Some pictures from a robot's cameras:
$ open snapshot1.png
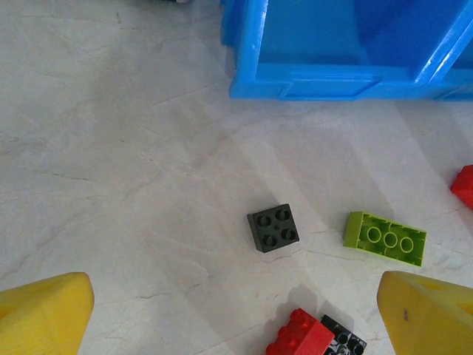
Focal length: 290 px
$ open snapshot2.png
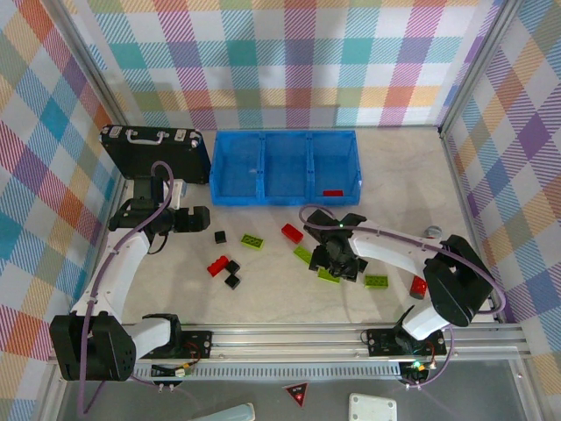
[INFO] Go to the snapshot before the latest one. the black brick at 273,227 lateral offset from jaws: Right by 3.1cm.
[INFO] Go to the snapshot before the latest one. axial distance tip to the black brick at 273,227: 12.0cm.
